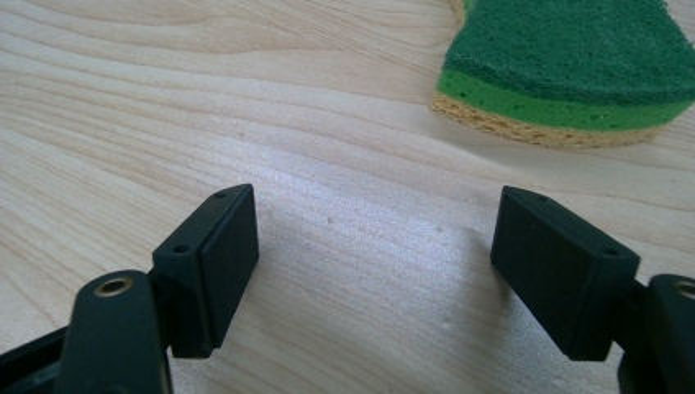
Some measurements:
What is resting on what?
The sponge is resting on a wood-grain surface.
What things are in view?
A green and tan sponge and two black gripper fingers are in view over a wood-grain surface.
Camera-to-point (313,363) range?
approximately 9.3 cm
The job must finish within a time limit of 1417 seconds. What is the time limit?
1417 seconds
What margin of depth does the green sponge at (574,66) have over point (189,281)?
approximately 4.3 cm
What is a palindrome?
A palindrome is a word or phrase that reads the same forwards and backwards.
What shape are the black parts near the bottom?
Angular, wedge-like blocks
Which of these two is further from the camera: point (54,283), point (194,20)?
point (194,20)
